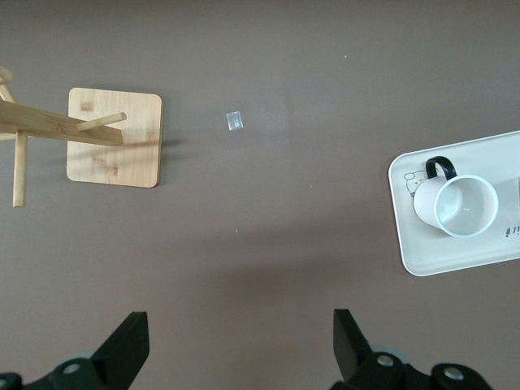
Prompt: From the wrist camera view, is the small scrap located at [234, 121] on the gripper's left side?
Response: yes

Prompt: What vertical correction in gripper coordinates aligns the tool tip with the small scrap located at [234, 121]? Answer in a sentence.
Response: In the end effector's frame, the vertical correction needed to align with the small scrap located at [234, 121] is 16.0 centimetres up.

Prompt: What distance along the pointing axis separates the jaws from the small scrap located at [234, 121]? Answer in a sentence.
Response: Depth-wise, along the approach, the small scrap located at [234, 121] lies in front of the fingers by 38.7 centimetres.

